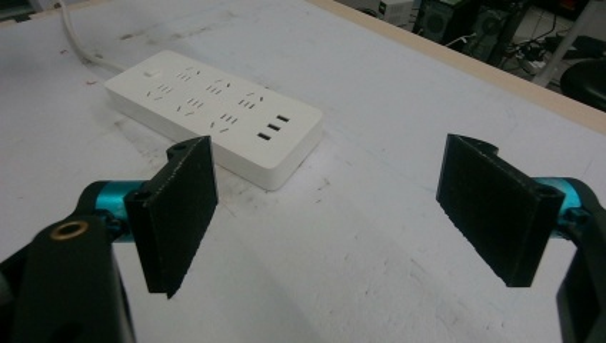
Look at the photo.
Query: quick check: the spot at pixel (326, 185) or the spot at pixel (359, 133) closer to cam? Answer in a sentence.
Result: The spot at pixel (326, 185) and the spot at pixel (359, 133) differ in depth, and the closer of them is the spot at pixel (326, 185).
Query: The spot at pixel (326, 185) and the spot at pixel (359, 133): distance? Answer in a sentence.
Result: The real-world distance between the spot at pixel (326, 185) and the spot at pixel (359, 133) is approximately 76 millimeters.
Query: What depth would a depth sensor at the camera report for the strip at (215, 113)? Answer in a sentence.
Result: The scene depth at the strip at (215, 113) is 285 millimeters.
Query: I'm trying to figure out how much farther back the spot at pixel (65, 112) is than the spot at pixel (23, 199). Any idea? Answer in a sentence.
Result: Along the optical axis, the spot at pixel (65, 112) is offset behind the spot at pixel (23, 199) by 74 millimeters.
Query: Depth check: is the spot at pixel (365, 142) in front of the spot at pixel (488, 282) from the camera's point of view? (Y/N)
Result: N
